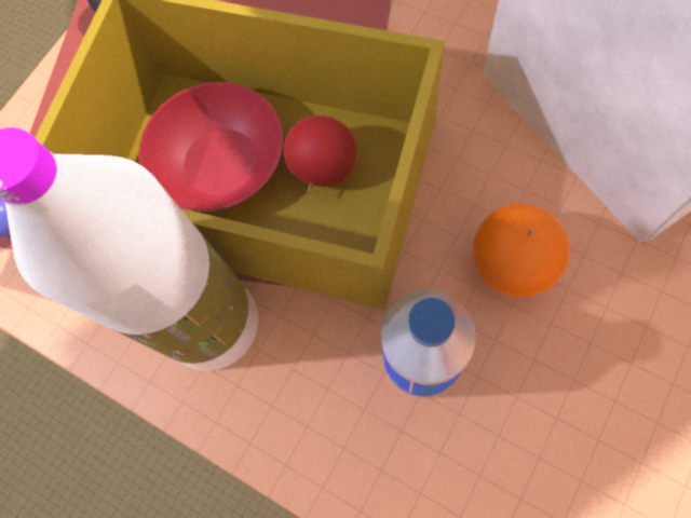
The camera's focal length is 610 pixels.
<question>The bowl located at (212, 146) and the point at (343, 266): which of them is farther from the lens?</question>
<answer>The bowl located at (212, 146).</answer>
<question>Would you say the bottle located at (122, 253) is behind the point at (633, 203), depth-wise, from the camera's view? Answer yes or no.</question>
<answer>No.</answer>
<question>Guess how far the point at (537, 5) is from the lens. In cm, please.</question>
<answer>48.1 centimeters.</answer>
<question>From this vantage point, how far off is the point at (380, 214) (cm)?</question>
<answer>57.2 centimeters.</answer>
<question>Check: the point at (511, 69) nearer than 100 centimeters to camera? Answer yes or no.</question>
<answer>Yes.</answer>
<question>What's the camera depth reading for the point at (68, 475) (cm)?</question>
<answer>139.9 centimeters.</answer>
<question>Say the depth of the point at (103, 42). In cm, please.</question>
<answer>53.2 centimeters.</answer>
